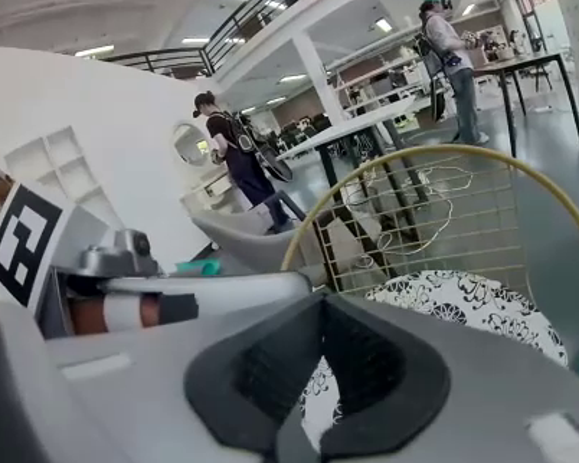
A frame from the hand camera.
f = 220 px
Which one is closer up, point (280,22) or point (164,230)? point (164,230)
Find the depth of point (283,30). 2.70 m
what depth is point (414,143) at 2.33 m
